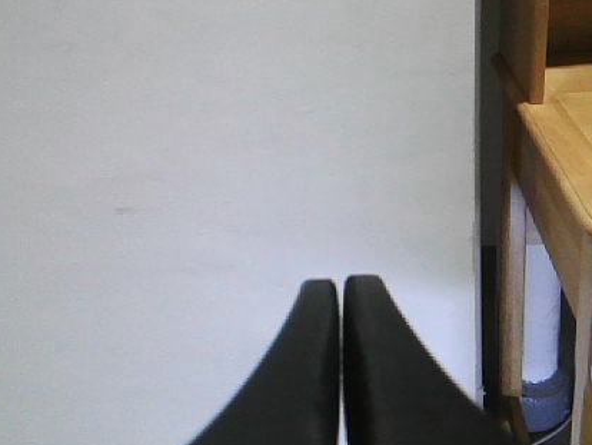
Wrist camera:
The depth of the surface at [276, 322] is 983 mm.
The 3D distance between the surface at [200, 205] and the surface at [406, 201] comes to 259 mm.
The z-distance from the camera to the surface at [332, 342] is 96 mm.
From where the picture was taken, the surface at [117, 371] is about 1050 mm away.
As the crow flies, the surface at [413, 292] to the surface at [272, 233] is 201 mm.
The camera is separated from the surface at [413, 292] by 938 mm.
